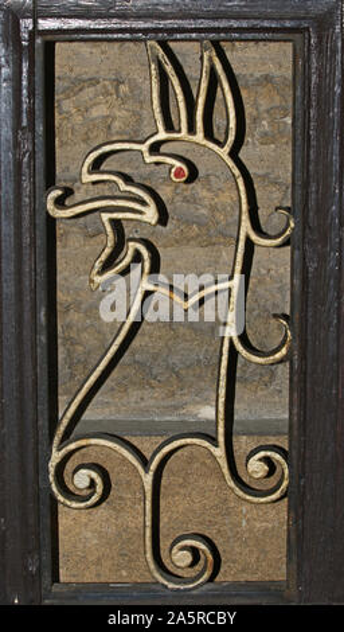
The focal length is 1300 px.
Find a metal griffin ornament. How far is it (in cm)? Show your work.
Location: (132, 252)
Edge pixels: (164, 46), (168, 586)
Size in pixels = sqrt((168 - 164)^2 + (586 - 46)^2) = 540 px
Physical size ≈ 60.0 cm
Depth = focal length * physical size / size in pixels = 1300 * 60.0 / 540 = 144.4 cm
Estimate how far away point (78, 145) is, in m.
1.479
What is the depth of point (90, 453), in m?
1.498
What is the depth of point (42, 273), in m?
1.422
